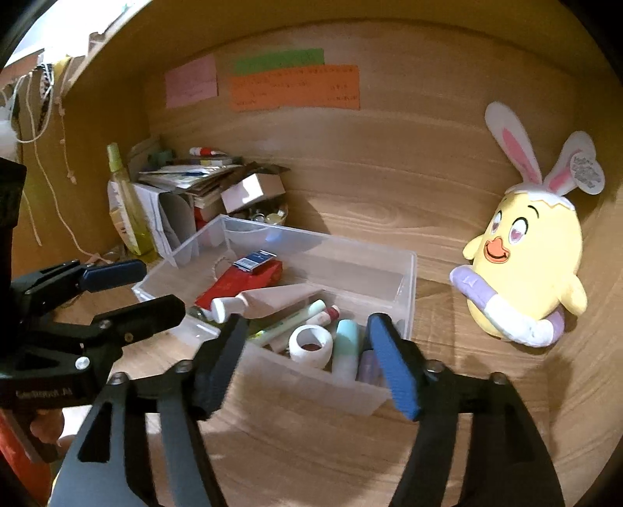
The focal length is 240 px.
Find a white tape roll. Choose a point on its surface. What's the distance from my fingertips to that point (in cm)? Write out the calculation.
Where the fingertips would meet: at (309, 324), depth ≈ 12.9 cm
White tape roll: at (306, 337), depth ≈ 21.6 cm
Forward = object depth - fingertip depth = 21.6 - 12.9 = 8.7 cm
Right of the fingertips ≈ -0.2 cm
Down from the fingertips ≈ 3.7 cm
Distance = sqrt(forward^2 + right^2 + down^2) = sqrt(8.7^2 + (-0.2)^2 + 3.7^2) = 9.5 cm
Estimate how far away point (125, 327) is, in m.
0.09
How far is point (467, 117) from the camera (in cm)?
21.3
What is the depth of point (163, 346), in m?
0.23
